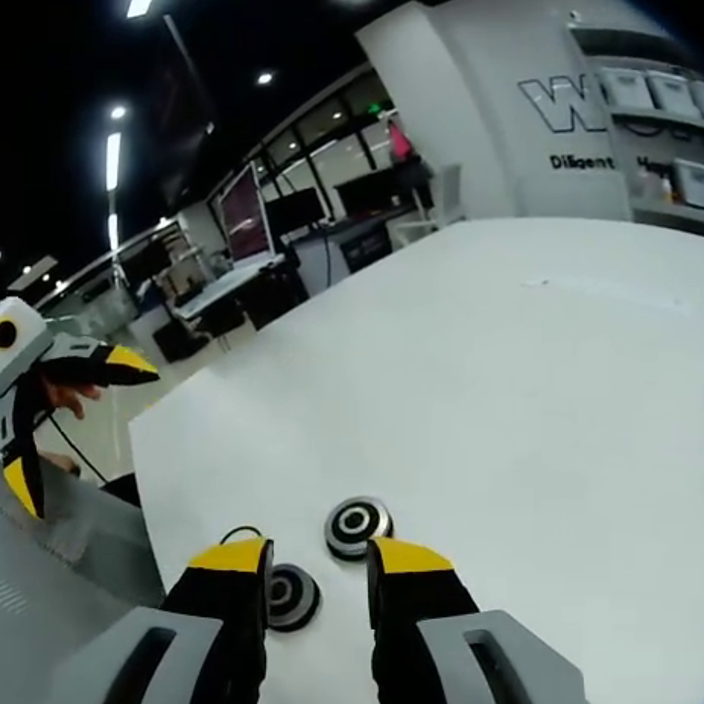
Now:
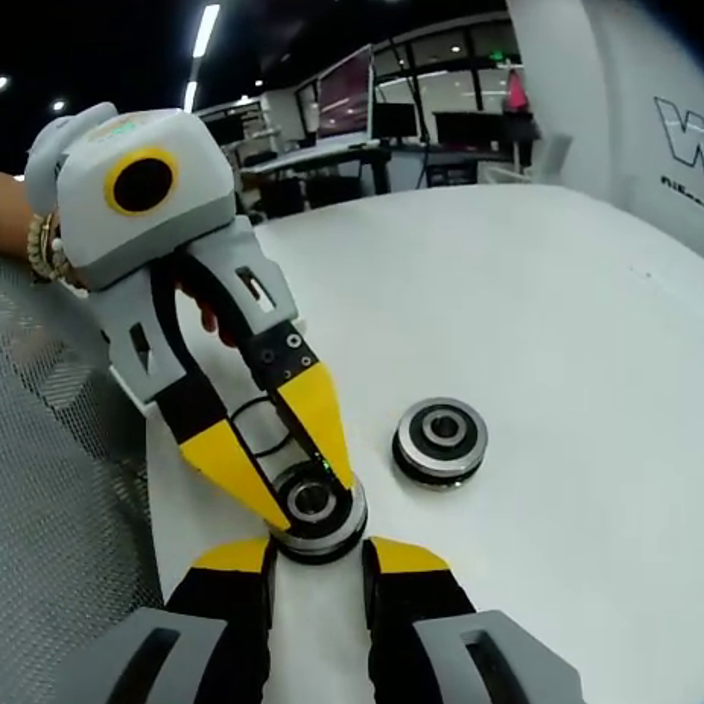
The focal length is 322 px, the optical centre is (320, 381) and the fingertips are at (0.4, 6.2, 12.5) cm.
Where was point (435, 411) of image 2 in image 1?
[347, 511]
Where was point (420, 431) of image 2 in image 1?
[338, 528]
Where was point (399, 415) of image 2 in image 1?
[325, 520]
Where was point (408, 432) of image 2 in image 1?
[331, 532]
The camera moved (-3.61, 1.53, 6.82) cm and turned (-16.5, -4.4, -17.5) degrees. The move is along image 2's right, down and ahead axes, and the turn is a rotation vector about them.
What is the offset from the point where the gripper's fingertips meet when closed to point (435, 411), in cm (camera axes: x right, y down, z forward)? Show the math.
Match in image 1: (347, 511)
Lens distortion: too large to triangulate
Estimated depth: about 14.0 cm
Right of the camera: about 5.3 cm
Down from the camera: about 1.4 cm
Offset = (right, down, depth) - fingertips = (5.3, 1.4, 14.0) - (0.4, 6.2, 12.5) = (4.9, -4.8, 1.5) cm
Between the fingers? no
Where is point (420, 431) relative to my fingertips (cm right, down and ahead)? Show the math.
Match in image 1: (338, 528)
Lens distortion: too large to triangulate
Estimated depth: about 13.5 cm
Right of the camera: about 4.4 cm
Down from the camera: about 2.2 cm
Offset = (right, down, depth) - fingertips = (4.4, 2.2, 13.5) - (0.4, 6.2, 12.5) = (4.0, -4.0, 1.0) cm
Between the fingers? no
